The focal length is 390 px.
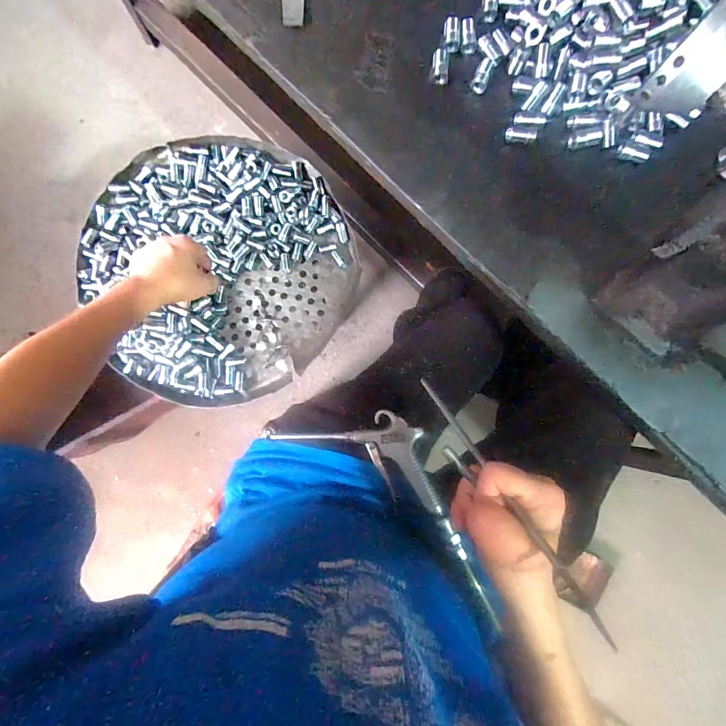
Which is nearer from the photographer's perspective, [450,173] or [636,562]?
[450,173]

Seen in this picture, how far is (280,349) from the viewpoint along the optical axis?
1.810 feet

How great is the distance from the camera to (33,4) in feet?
3.42

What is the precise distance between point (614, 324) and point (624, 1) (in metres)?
0.28

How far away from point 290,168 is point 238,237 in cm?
13.1

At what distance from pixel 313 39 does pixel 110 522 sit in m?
1.00

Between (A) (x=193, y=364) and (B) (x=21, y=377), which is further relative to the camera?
(A) (x=193, y=364)

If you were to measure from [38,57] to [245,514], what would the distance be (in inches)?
54.18

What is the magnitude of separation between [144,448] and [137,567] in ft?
0.85

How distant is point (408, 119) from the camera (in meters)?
0.39

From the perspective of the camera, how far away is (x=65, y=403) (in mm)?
330

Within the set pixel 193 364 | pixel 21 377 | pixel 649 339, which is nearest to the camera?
pixel 21 377

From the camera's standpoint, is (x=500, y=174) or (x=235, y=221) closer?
(x=500, y=174)

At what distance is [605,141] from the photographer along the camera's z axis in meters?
0.37

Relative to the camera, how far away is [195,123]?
40.60 inches

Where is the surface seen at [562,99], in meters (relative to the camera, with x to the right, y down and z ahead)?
(0.189, -0.250, 0.364)

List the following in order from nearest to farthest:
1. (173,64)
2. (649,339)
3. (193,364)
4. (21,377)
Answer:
(21,377) < (649,339) < (193,364) < (173,64)

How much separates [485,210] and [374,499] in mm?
323

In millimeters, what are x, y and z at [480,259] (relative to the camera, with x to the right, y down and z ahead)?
(115, -101, 375)

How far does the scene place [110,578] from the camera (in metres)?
0.85

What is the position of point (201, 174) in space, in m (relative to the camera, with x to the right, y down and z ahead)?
(-0.233, -0.273, 0.558)

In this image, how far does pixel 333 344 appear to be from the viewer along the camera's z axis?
95.6cm

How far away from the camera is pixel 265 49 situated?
390 millimetres
